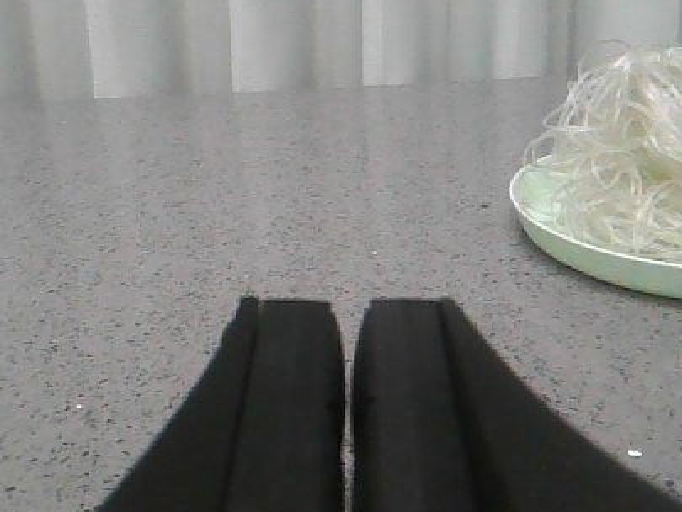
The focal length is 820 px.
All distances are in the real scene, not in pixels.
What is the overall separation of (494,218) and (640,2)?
0.43 meters

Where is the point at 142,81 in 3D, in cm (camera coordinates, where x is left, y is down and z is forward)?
(19.2, -16.8, 78.8)

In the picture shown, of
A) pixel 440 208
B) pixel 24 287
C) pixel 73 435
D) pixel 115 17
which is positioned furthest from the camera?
pixel 115 17

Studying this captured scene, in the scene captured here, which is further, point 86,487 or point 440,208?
point 440,208

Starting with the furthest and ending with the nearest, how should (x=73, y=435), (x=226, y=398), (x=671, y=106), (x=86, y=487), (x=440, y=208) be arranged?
(x=440, y=208) → (x=671, y=106) → (x=73, y=435) → (x=86, y=487) → (x=226, y=398)

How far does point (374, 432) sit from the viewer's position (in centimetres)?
9.0

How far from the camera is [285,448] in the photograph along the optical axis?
3.36 inches

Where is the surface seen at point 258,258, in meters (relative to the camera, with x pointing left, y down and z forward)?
(0.042, 0.001, 0.422)

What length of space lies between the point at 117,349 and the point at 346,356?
96 mm

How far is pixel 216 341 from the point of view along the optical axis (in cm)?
34.8

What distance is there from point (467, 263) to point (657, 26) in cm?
49.0

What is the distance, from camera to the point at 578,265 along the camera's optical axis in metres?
0.38

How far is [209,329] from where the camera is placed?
35.9 centimetres

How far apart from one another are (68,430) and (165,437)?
0.23 m

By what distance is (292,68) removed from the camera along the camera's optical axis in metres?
0.79

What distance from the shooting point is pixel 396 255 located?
41.7 cm

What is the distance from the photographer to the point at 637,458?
0.27m

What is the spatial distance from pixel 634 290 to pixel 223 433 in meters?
0.32

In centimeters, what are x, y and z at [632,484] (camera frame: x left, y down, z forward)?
(-2.5, 2.0, 7.5)

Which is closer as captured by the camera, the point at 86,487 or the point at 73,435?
the point at 86,487

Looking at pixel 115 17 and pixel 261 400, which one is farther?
pixel 115 17

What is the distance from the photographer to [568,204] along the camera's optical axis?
398 mm
